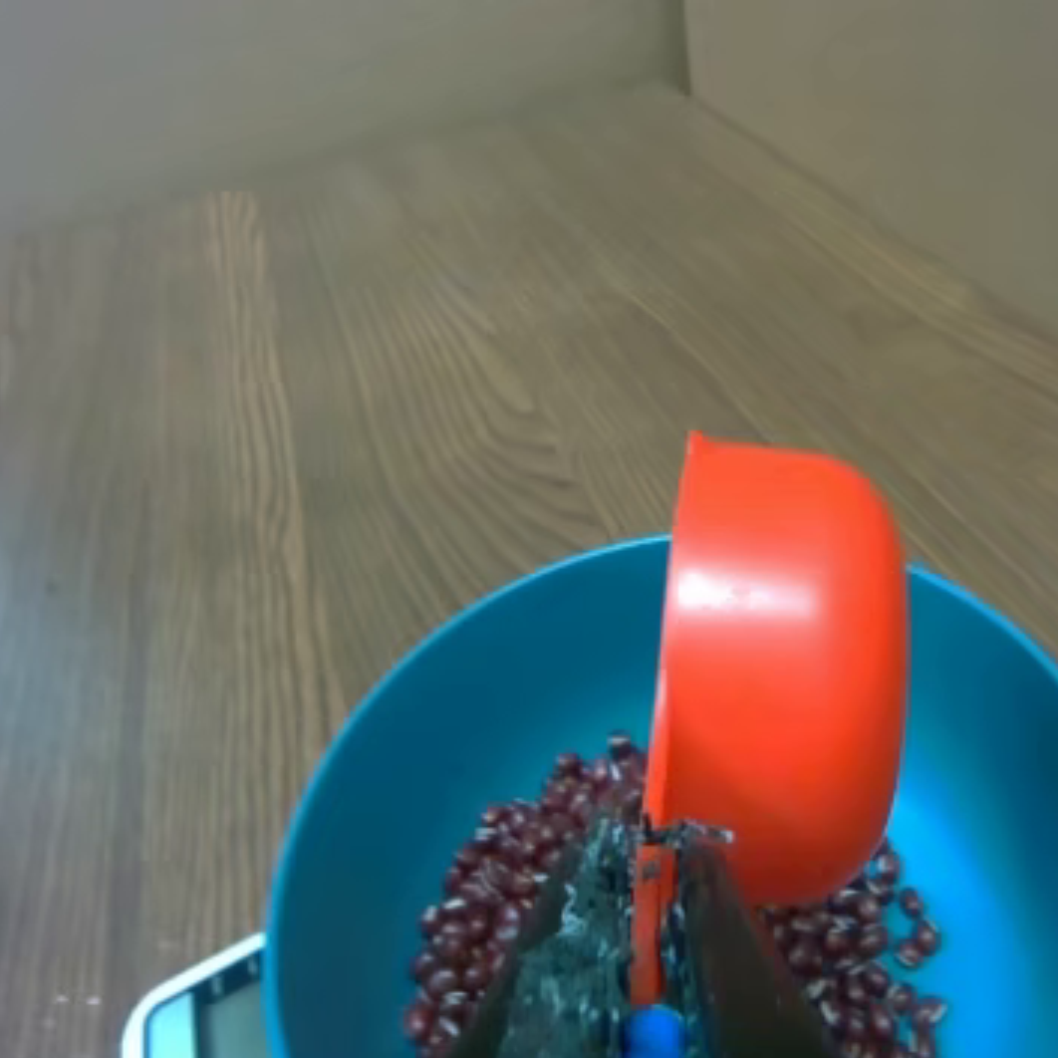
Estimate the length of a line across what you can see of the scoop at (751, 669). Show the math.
Actual span ≈ 3.2 cm
Edges: (661, 661), (902, 685)
Span in pixels = sqrt((902 - 661)^2 + (685 - 661)^2) = 242 px
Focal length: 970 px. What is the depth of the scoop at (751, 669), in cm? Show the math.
Distance = focal length * actual span / span in pixels = 970 * 3.2 / 242 = 12.8 cm
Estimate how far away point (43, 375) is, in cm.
59.5
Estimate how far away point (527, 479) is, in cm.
45.2
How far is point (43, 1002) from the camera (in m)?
0.28
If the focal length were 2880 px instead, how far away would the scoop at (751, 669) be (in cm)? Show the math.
Distance = focal length * actual span / span in pixels = 2880 * 3.2 / 242 = 38.1 cm
